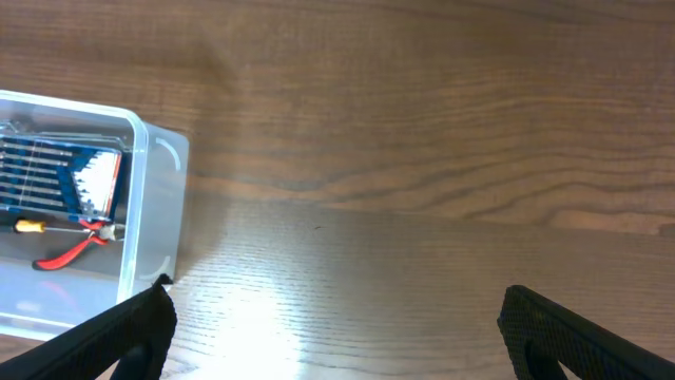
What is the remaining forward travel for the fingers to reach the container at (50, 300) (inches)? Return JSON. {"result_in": 8.2}
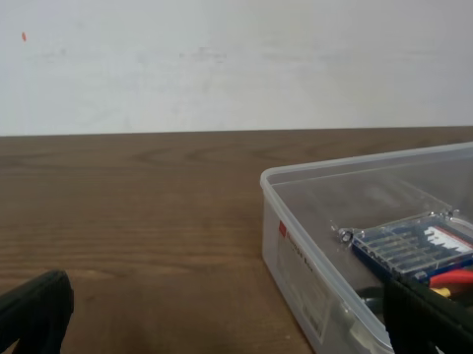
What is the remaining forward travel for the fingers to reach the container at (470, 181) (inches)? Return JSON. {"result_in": 11.4}
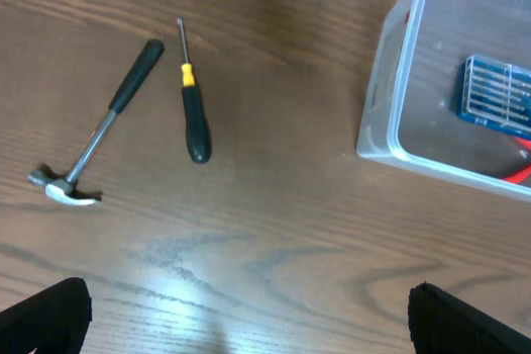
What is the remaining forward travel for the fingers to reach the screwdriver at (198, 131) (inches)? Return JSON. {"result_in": 9.4}
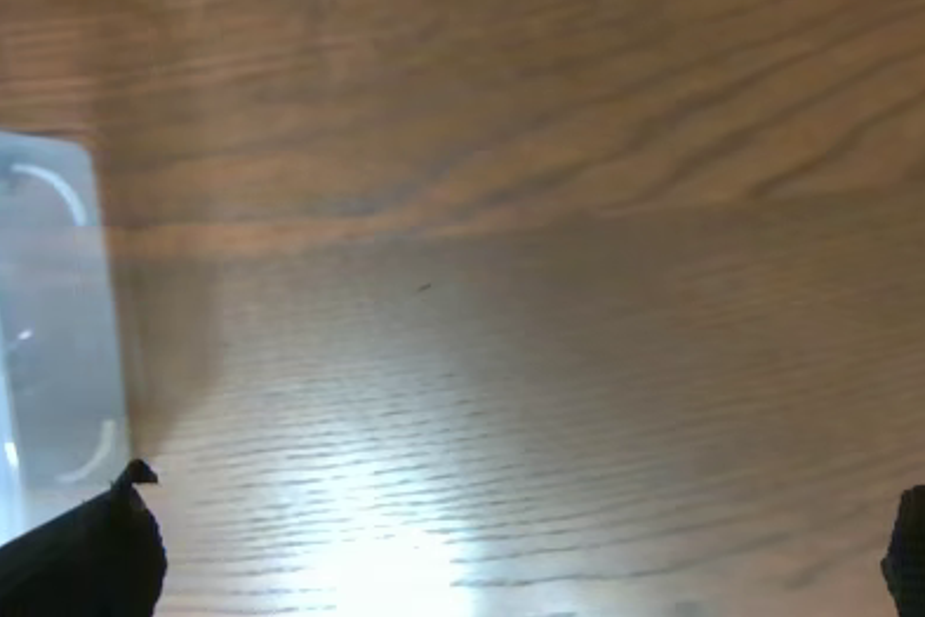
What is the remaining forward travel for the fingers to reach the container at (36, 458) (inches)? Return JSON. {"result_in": 5.7}
